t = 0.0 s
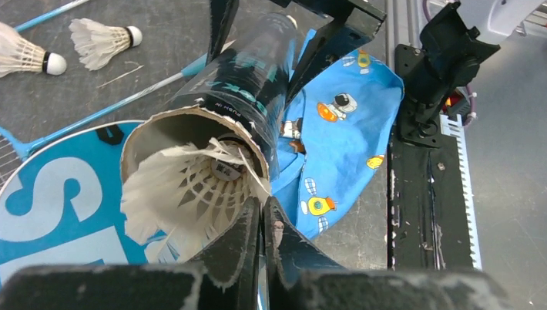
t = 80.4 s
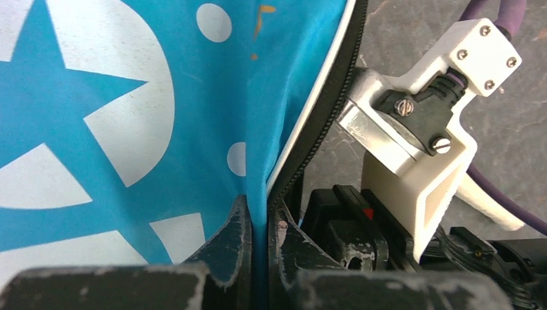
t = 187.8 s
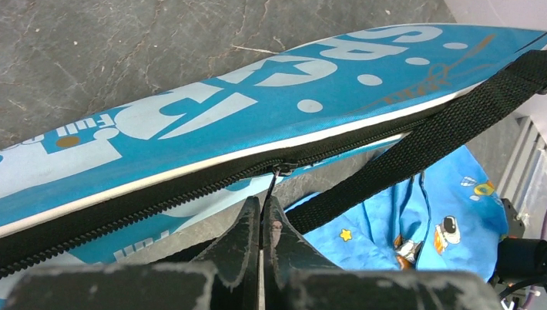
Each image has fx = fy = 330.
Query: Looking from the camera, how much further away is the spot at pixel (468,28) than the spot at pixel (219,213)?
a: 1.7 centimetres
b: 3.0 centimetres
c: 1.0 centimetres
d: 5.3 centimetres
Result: d
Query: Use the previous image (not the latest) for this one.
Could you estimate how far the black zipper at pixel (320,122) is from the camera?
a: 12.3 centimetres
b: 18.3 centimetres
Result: a
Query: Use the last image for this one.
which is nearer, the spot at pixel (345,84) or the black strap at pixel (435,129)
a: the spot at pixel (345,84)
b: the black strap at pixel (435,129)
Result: b
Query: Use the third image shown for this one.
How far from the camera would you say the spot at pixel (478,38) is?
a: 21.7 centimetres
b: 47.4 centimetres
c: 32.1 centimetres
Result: c
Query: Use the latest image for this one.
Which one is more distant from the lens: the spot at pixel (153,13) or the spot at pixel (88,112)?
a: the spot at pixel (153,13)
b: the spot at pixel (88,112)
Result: a
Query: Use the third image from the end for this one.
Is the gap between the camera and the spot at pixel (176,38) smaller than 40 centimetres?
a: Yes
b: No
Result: b
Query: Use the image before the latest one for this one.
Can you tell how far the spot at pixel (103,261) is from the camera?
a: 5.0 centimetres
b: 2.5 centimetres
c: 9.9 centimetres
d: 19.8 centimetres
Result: d
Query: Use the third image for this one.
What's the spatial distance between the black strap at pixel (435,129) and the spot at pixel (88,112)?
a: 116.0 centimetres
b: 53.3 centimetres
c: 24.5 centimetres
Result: c
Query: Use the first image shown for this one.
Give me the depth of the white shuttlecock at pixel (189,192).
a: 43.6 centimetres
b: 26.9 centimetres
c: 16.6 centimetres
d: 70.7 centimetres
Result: c
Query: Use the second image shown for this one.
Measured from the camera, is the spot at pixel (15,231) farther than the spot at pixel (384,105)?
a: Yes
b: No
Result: a
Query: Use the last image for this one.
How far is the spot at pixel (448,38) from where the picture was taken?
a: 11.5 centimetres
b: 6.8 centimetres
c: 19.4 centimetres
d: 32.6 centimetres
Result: d
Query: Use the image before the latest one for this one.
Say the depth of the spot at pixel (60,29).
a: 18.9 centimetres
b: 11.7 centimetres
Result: a
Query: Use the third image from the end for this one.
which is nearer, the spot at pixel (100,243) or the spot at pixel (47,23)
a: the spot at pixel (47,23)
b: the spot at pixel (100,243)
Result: b
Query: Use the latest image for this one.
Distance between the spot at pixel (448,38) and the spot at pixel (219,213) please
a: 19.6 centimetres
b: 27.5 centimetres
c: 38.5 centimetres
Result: b
